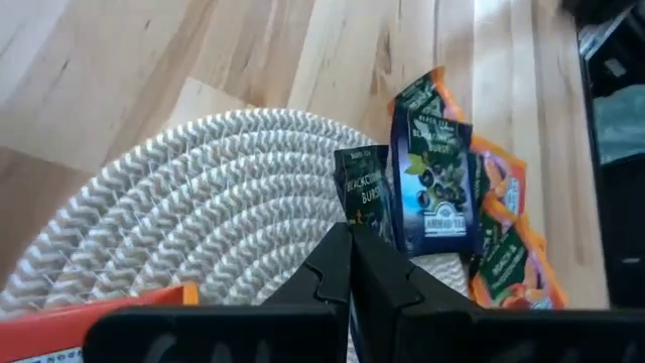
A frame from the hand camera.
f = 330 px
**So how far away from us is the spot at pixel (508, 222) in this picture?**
20.2 cm

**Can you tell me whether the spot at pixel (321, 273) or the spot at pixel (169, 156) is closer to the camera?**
The spot at pixel (321, 273)

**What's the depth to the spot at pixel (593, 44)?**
37.3 cm

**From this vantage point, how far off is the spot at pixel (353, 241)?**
9.1 cm

